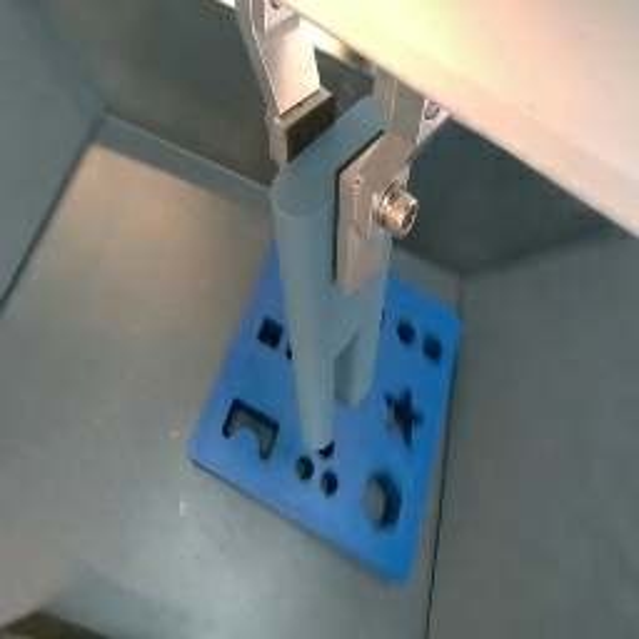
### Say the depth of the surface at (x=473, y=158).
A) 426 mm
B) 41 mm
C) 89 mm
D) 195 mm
A

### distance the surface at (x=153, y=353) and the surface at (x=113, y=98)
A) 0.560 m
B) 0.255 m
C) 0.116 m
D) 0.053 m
B

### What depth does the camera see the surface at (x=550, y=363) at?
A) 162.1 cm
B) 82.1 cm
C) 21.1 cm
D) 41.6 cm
D

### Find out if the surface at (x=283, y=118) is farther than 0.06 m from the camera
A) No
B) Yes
B

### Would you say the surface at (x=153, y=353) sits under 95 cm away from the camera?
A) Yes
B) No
A

